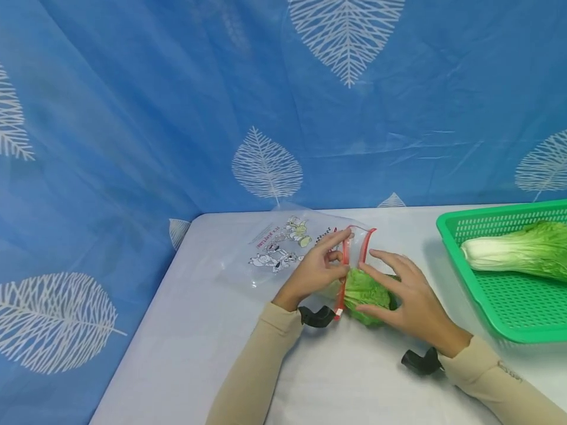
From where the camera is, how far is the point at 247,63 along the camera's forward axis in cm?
48.2

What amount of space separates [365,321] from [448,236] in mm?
230

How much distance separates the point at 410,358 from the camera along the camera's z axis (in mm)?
420

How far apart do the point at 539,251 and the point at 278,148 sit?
1.791 ft

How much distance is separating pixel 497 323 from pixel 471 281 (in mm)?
72

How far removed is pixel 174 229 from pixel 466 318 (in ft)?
2.239

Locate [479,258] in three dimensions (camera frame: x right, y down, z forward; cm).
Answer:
(36.7, 9.7, 49.8)

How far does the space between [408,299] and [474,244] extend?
0.216 metres

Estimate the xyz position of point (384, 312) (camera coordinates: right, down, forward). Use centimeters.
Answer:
(15.3, 16.9, 41.2)

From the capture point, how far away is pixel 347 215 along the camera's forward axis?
0.676m

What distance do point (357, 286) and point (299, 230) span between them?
20.1cm

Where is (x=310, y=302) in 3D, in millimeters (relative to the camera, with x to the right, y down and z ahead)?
(50, 182, 502)

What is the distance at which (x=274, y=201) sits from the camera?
748mm

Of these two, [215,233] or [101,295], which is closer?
[101,295]

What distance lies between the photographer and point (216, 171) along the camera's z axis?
26.56 inches

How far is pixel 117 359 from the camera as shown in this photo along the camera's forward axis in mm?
537

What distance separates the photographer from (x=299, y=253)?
58.3 cm

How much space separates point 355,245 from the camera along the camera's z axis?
0.572m

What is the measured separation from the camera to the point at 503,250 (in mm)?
482

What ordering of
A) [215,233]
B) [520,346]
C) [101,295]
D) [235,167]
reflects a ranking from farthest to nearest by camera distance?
1. [215,233]
2. [235,167]
3. [101,295]
4. [520,346]

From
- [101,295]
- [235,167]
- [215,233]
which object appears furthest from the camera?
[215,233]

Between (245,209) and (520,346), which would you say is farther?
(245,209)

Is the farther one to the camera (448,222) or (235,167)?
(235,167)
